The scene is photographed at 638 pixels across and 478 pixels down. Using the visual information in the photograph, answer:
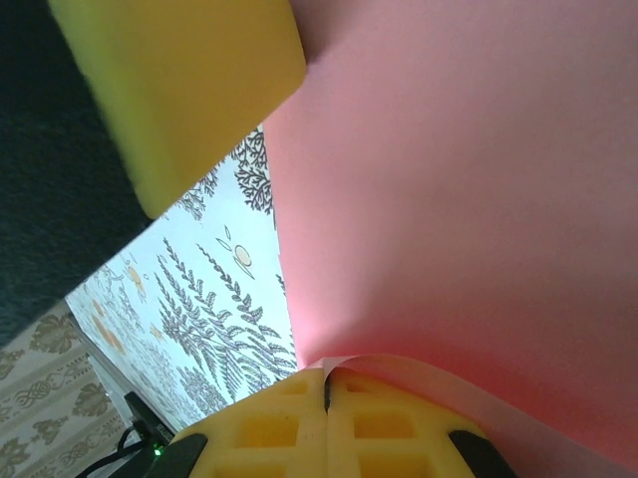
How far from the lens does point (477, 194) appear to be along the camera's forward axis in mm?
61

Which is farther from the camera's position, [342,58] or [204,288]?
[204,288]

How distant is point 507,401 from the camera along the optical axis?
73 mm

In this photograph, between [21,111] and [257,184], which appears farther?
[257,184]

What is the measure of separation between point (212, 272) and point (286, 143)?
73mm

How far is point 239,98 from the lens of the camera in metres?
0.054

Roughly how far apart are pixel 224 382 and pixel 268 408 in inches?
5.25

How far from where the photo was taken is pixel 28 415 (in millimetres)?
567

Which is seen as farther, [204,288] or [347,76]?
[204,288]

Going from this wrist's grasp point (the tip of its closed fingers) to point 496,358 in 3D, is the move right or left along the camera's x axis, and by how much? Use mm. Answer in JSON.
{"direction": "right", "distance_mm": 31}

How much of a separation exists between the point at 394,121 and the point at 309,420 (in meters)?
0.053

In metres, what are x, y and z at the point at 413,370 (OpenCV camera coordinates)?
(0.018, 0.026, 0.076)

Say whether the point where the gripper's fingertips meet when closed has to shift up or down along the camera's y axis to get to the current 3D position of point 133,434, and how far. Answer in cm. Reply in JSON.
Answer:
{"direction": "down", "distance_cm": 20.5}

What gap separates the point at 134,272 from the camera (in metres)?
0.215

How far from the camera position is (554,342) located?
0.062 metres

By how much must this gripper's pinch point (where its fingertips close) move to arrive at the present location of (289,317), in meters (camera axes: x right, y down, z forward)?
(-0.011, -0.012, 0.025)

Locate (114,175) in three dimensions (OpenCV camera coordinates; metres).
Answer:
(-0.023, -0.007, 0.042)

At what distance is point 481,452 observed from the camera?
0.184 feet

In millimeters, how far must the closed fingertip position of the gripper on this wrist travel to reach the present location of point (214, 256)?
64

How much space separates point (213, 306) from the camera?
6.18 inches

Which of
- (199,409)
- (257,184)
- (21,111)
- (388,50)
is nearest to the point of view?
(21,111)

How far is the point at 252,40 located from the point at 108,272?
24.9cm

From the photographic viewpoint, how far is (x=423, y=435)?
6.1 cm

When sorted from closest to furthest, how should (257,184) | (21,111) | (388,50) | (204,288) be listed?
(21,111), (388,50), (257,184), (204,288)

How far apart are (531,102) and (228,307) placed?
0.403ft

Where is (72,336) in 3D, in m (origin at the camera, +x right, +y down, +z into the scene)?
(-0.389, 0.152, 0.600)

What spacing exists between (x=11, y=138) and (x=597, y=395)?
0.280ft
